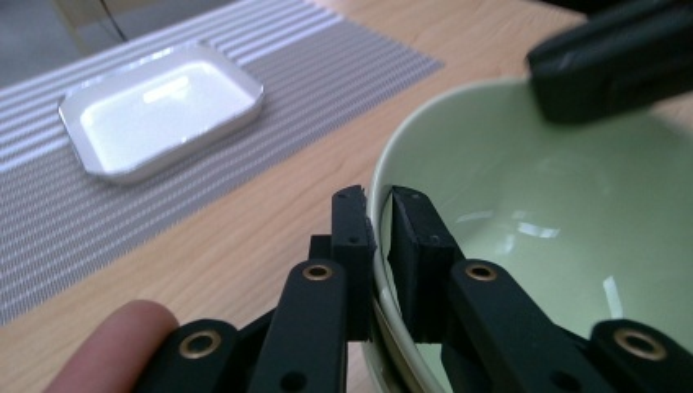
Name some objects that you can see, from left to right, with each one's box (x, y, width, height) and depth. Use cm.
- gray striped placemat: [0, 0, 441, 324]; 34.2 cm
- white rectangular dish: [59, 46, 204, 137]; 30.4 cm

